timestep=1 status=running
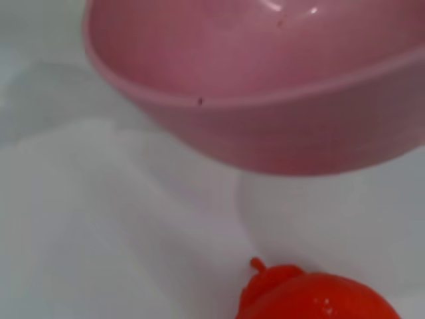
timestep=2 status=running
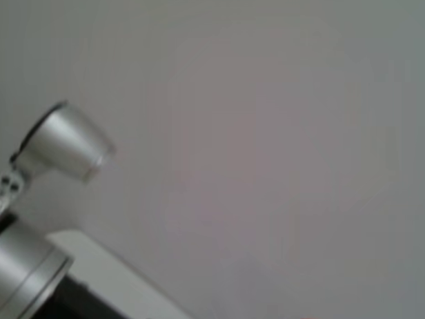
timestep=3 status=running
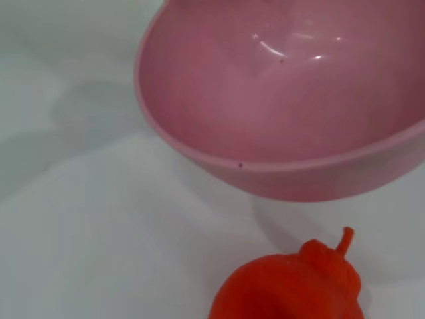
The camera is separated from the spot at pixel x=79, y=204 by 12.5in.
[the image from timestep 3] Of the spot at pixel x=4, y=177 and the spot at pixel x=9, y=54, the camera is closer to the spot at pixel x=4, y=177.
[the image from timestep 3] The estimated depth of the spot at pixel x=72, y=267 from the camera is 11.2in.
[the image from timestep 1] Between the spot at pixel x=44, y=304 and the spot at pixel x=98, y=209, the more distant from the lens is the spot at pixel x=98, y=209.
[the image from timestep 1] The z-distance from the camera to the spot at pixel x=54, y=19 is 17.3in.
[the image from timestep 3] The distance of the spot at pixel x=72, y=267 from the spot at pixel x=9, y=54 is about 11.0in.
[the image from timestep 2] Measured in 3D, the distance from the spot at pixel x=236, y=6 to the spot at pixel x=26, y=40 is 15.6in.
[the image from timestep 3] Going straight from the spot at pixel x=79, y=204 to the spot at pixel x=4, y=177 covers 3.1in.
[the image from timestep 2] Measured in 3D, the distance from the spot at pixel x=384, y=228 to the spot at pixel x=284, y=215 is 5.1in.
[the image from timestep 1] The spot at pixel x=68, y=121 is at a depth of 13.7in.
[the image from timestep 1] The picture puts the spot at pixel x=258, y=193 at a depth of 11.7in.
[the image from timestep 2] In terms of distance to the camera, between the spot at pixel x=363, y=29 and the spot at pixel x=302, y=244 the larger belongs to the spot at pixel x=302, y=244.
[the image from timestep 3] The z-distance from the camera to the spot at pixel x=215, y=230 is 11.5in.
